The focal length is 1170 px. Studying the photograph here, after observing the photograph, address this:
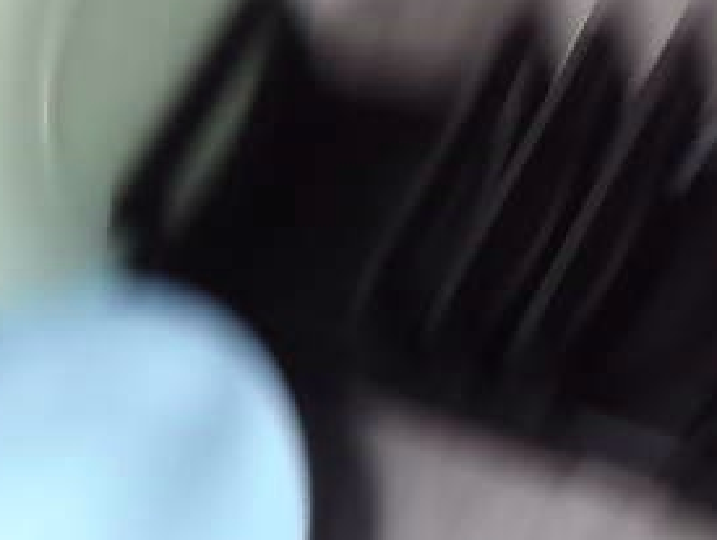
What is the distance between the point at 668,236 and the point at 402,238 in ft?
0.303

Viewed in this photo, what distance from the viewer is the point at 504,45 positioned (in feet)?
1.088

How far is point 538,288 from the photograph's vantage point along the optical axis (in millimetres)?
304

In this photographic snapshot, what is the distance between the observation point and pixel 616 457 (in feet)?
1.060

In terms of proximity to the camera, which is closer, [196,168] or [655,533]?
[655,533]

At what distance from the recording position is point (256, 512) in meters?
0.356

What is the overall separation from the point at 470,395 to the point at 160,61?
138 mm

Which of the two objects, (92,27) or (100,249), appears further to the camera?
(100,249)

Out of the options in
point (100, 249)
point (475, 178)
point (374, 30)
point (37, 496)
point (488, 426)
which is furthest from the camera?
point (374, 30)

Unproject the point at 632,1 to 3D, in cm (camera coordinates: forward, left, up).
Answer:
(42.6, -9.2, 9.0)

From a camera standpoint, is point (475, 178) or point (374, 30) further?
point (374, 30)

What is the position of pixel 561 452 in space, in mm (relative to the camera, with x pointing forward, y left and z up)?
(338, -57, -52)

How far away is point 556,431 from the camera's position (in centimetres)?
33.0

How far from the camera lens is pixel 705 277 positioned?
348 mm

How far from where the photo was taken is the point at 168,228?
0.396 metres

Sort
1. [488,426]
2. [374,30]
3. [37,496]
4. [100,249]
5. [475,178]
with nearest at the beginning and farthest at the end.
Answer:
[475,178]
[488,426]
[100,249]
[37,496]
[374,30]

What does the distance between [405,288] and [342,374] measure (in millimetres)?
73

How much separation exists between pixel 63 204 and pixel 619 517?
0.185m

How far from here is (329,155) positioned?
42.7 centimetres

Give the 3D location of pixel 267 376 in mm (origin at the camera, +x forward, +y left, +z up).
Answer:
(367, 28, -33)

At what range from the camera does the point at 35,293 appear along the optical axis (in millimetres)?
368

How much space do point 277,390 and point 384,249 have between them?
0.349ft

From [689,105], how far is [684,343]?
0.211 feet
